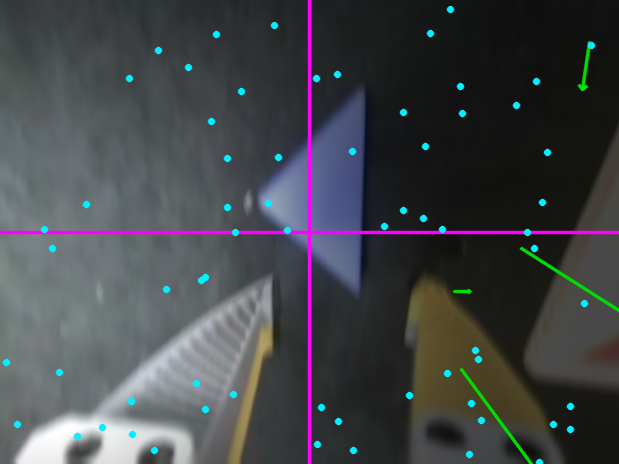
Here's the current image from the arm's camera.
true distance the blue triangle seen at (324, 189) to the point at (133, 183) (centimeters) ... 6.3
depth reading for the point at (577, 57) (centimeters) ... 13.0
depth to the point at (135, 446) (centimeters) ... 7.0
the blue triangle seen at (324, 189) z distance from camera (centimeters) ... 14.5
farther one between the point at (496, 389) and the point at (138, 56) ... point at (138, 56)
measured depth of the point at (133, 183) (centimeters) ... 14.5
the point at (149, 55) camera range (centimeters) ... 12.9
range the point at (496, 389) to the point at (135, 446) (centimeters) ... 6.7
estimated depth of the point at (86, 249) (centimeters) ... 15.4
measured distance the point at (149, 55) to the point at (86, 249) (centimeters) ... 7.0
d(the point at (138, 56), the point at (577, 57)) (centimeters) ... 12.9
